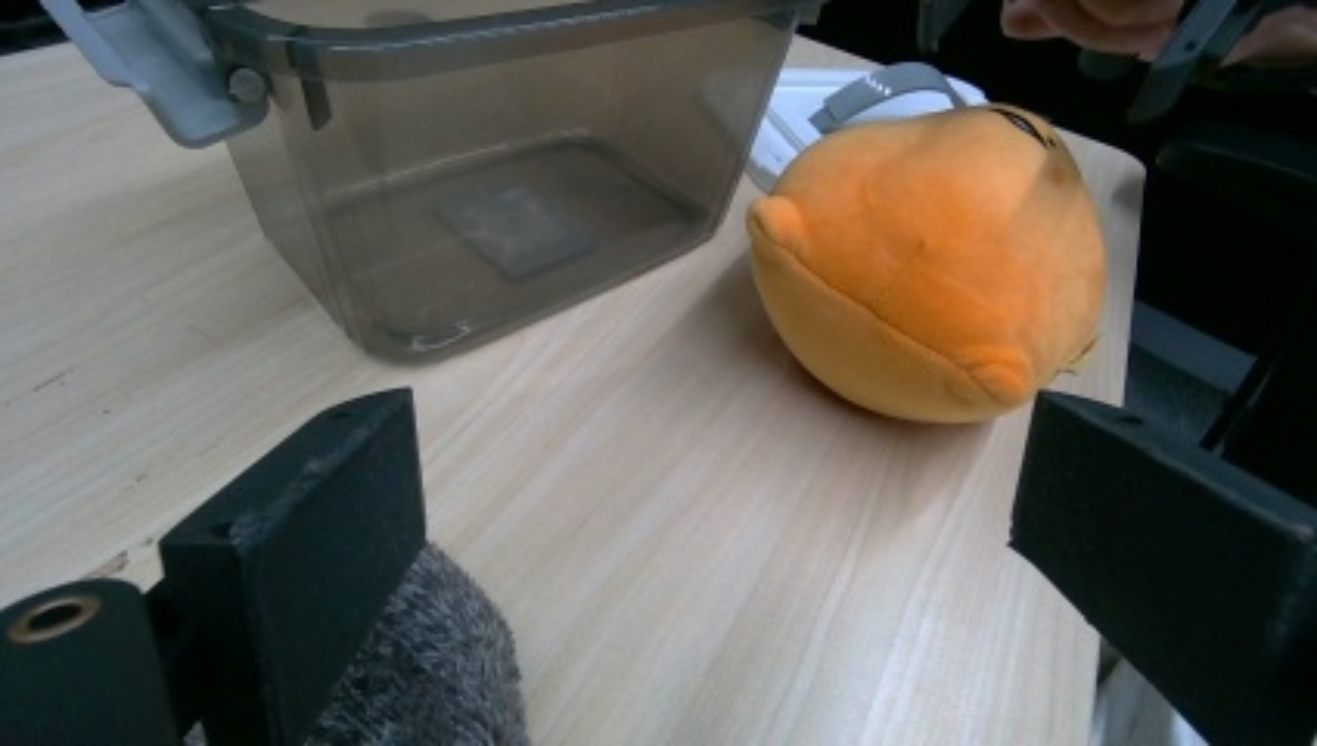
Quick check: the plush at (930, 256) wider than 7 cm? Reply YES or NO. YES
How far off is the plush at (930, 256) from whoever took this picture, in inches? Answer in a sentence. The distance between the lens and the plush at (930, 256) is 8.5 in.
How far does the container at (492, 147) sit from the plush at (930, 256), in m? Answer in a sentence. In the real scene, the plush at (930, 256) and the container at (492, 147) are separated by 0.143 m, point to point.
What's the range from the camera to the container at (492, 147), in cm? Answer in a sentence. Along the camera's viewing axis, the container at (492, 147) is 21.1 cm out.
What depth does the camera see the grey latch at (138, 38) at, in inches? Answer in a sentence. Relative to the camera, the grey latch at (138, 38) sits at a depth of 6.8 in.
